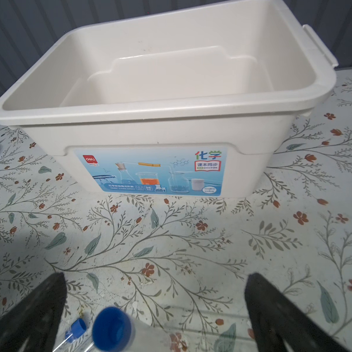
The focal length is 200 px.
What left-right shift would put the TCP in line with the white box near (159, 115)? For the white box near (159, 115): 5 millimeters right.
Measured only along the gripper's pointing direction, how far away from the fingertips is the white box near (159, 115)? Approximately 104 millimeters.
